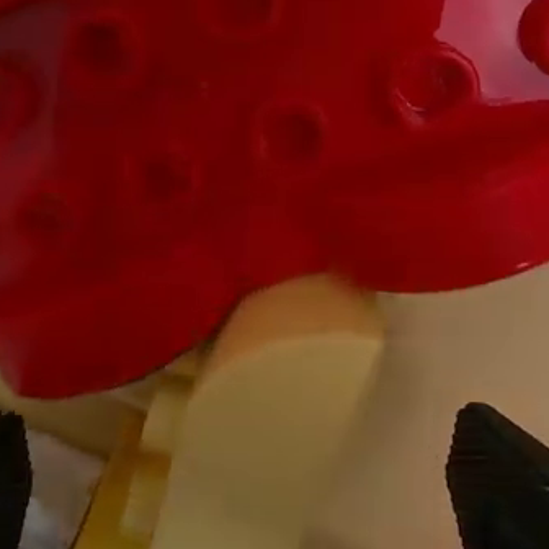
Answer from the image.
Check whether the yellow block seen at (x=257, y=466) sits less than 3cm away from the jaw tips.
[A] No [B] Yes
B
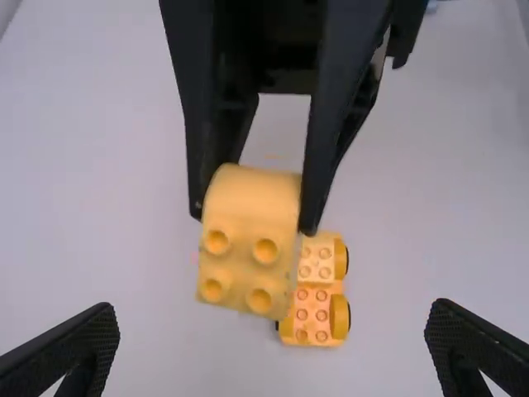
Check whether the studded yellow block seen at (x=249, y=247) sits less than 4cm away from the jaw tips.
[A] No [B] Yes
B
